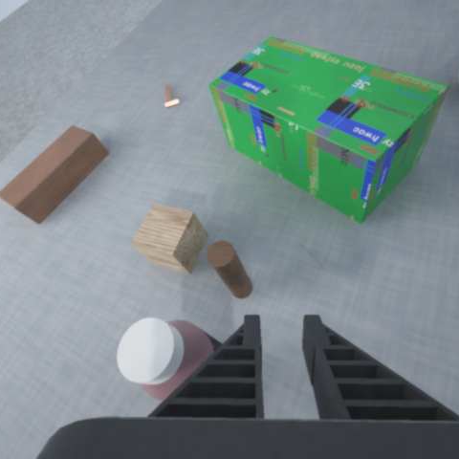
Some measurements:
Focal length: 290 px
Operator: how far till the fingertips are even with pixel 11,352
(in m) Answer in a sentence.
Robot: Looking down the gripper's axis, the fingertips are behind pixel 11,352 by 0.110m.
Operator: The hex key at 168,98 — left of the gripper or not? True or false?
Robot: true
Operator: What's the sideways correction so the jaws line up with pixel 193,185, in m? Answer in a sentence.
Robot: The side offset from the fingertips to pixel 193,185 works out to 0.080m to the left.
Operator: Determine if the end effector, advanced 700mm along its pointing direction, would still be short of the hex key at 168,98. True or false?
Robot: false
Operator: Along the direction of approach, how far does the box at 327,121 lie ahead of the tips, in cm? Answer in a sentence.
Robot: Projected onto the approach axis, the distance from the fingertips to the box at 327,121 comes to 13.0cm.
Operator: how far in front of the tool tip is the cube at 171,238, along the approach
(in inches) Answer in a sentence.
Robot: The forward offset of the cube at 171,238 from the gripper's fingertips along the tool axis is 4.8in.
